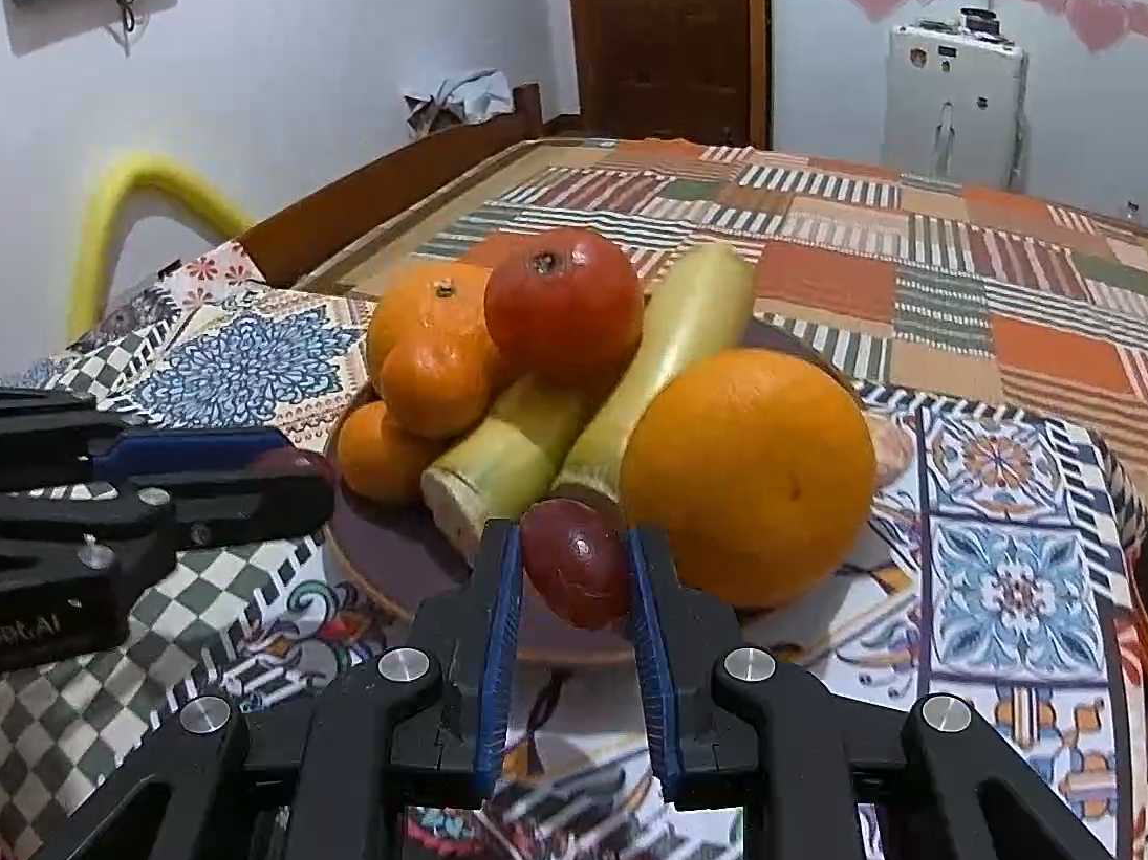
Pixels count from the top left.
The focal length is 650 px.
**Suppose a coordinate system puts the dark red fruit @ (570, 549) at a higher x than the large orange @ (751, 459). Toward which image side, right or left, does x increase?**
Left.

**Suppose the large orange @ (751, 459) was accidentally set down in the dark red fruit @ (570, 549)'s spot. To return it, should it go right or left in this view?**
Right.

